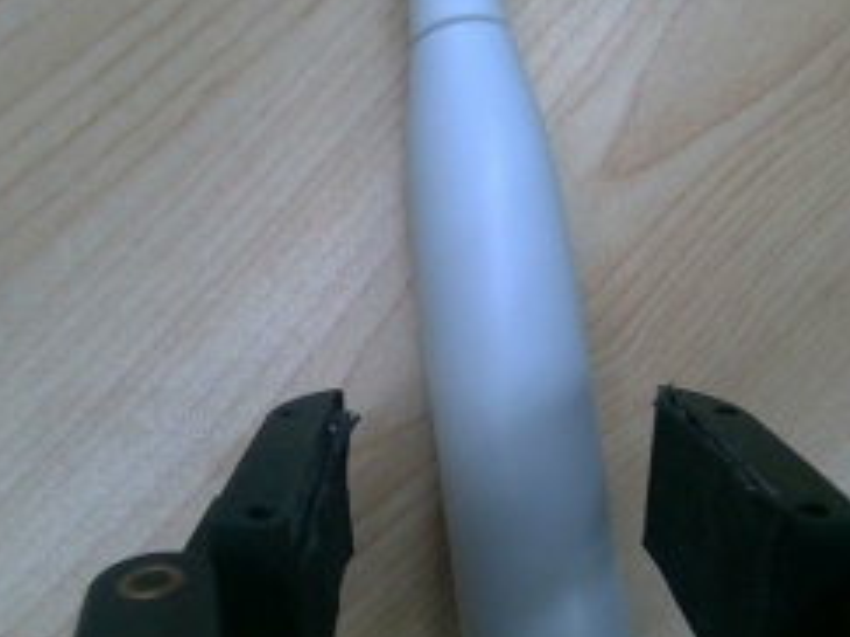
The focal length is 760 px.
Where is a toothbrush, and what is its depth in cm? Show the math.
Position in the image: (547, 631)
Edge pixels: (434, 419), (590, 397)
Apparent size = sqrt((590 - 434)^2 + (419 - 397)^2) = 158 px
Physical size: about 2.3 cm
Depth = focal length * physical size / apparent size = 760 * 2.3 / 158 = 11.1 cm
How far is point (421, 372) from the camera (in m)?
0.129
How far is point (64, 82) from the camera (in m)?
0.127
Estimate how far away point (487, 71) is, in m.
0.112
